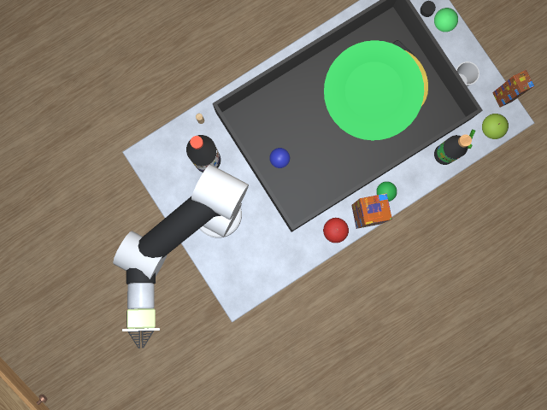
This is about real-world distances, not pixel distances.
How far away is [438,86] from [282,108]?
447mm

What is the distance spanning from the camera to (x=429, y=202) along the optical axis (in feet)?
8.855

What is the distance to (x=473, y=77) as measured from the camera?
2067mm

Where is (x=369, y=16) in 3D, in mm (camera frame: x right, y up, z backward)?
(267, 524, -2082)

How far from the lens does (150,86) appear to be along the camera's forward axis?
8.972 ft

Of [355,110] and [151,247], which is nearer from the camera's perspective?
[151,247]

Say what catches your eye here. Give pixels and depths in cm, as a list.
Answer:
- cap (427, 8): 211.3 cm
- plate (373, 90): 203.1 cm

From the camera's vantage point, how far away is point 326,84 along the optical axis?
6.685 ft

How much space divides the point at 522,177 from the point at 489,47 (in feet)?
1.615

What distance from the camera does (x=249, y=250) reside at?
208.1 cm

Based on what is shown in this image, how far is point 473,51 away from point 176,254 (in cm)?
123.5

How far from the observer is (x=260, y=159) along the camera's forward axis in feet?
6.889

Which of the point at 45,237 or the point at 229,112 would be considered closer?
the point at 229,112

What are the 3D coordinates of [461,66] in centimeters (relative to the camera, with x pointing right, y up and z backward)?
(51.5, 38.1, -205.4)

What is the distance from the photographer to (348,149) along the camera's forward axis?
2102 millimetres

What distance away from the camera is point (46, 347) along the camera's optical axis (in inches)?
104.53

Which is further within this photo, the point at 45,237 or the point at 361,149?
the point at 45,237

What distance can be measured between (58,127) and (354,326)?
4.223 feet
